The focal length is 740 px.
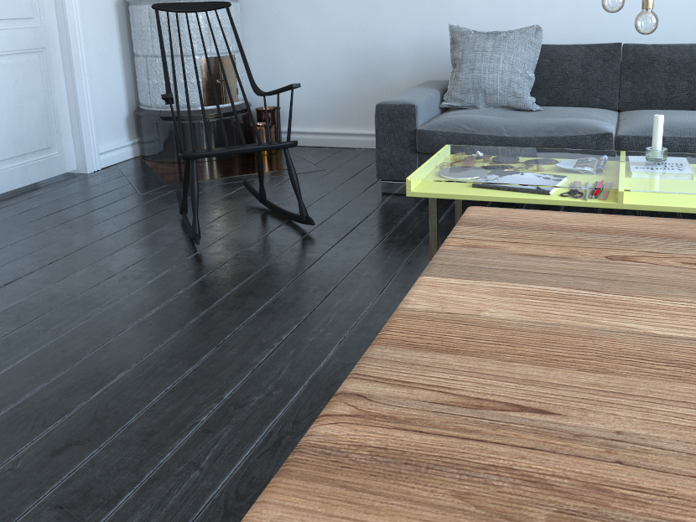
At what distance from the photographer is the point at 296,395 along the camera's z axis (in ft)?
6.50

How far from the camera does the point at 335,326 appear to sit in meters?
2.36

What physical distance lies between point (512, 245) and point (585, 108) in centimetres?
336

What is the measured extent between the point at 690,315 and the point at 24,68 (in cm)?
419

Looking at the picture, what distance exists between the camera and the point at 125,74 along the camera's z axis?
484 centimetres

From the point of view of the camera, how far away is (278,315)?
246cm

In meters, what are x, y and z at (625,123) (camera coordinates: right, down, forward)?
(1.37, -0.68, 3.55)

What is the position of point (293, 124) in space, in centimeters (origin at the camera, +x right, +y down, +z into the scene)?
(-38, -96, 516)

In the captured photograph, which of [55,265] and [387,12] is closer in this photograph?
[55,265]

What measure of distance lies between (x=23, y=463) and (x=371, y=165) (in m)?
3.07

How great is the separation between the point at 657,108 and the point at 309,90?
2.29 m

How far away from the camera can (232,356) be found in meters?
2.20

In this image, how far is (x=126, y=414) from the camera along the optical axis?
193 centimetres

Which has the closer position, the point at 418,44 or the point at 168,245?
the point at 168,245

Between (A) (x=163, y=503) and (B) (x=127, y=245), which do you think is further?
(B) (x=127, y=245)

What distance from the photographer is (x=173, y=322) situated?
2.45m

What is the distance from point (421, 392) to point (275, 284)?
217cm

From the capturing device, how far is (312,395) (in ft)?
6.47

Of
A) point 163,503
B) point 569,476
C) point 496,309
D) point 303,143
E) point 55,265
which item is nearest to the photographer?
point 569,476

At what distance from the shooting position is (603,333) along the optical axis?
64 centimetres

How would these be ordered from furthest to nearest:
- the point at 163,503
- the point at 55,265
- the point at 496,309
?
the point at 55,265, the point at 163,503, the point at 496,309

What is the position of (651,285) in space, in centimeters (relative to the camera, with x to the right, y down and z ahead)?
(31, 2, 74)

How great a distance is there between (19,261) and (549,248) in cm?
273
